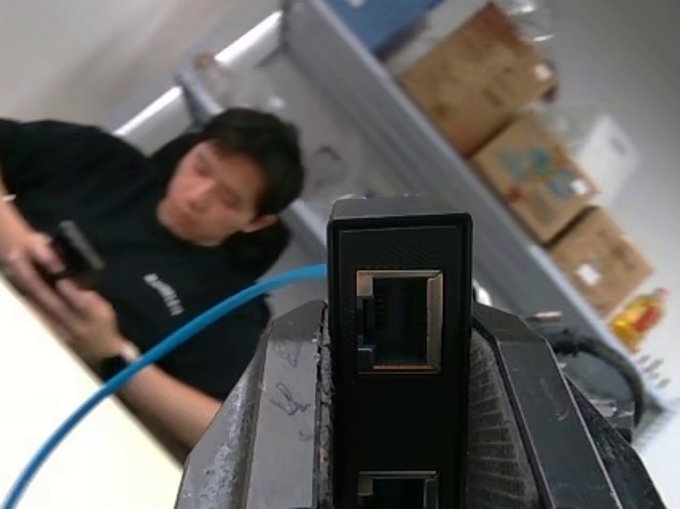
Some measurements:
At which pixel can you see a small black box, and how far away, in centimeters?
(400, 398), 8.7 cm
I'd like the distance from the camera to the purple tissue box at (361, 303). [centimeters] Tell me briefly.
I don't see a purple tissue box.
